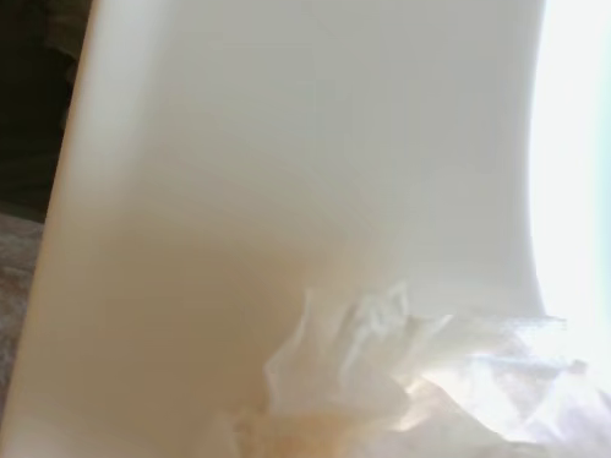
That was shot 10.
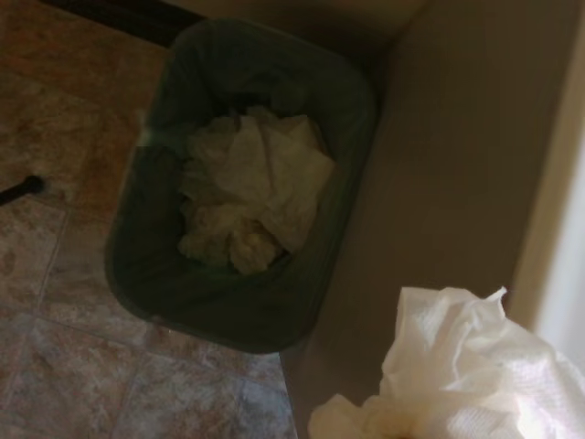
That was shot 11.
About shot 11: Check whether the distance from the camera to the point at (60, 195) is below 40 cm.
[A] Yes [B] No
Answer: [B] No
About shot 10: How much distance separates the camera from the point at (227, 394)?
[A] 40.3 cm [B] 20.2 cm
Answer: [B] 20.2 cm
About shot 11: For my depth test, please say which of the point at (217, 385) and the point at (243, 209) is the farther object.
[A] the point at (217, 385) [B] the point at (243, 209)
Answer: [A] the point at (217, 385)
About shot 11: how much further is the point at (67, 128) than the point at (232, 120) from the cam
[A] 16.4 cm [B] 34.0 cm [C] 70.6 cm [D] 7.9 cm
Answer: [A] 16.4 cm
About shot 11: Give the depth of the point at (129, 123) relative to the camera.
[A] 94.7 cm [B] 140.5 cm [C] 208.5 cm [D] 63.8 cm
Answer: [A] 94.7 cm
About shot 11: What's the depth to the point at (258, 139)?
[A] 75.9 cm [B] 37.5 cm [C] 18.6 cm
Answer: [A] 75.9 cm
